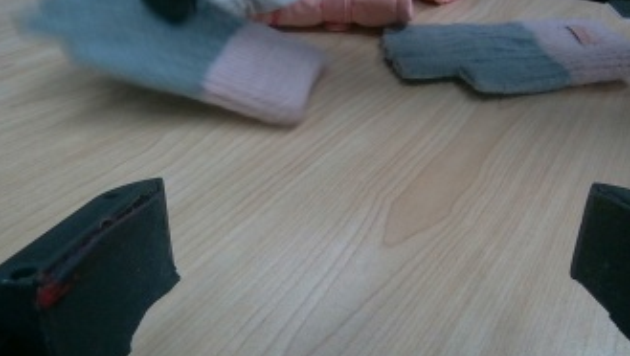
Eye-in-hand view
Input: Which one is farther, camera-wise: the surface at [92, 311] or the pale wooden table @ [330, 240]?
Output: The pale wooden table @ [330, 240].
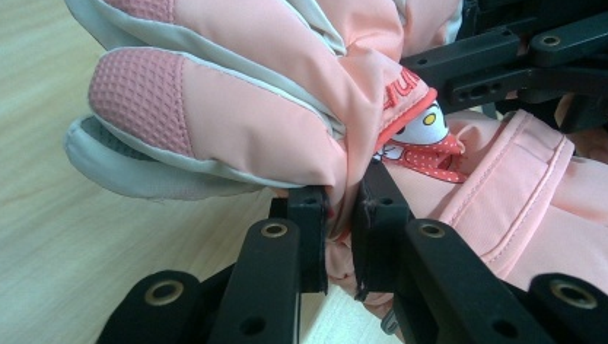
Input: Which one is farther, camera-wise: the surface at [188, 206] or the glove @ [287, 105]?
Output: The surface at [188, 206].
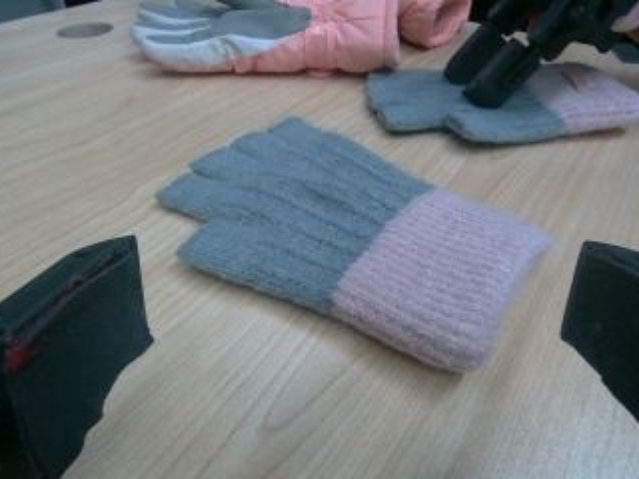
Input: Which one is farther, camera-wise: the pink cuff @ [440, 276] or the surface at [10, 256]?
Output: The surface at [10, 256].
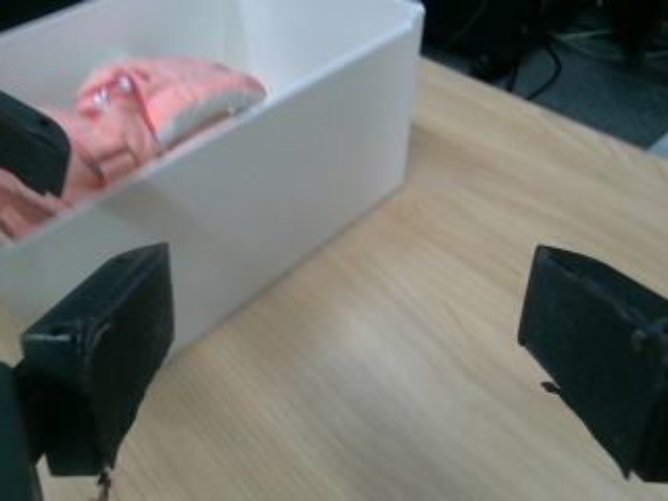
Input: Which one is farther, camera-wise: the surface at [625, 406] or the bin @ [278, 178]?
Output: The bin @ [278, 178].
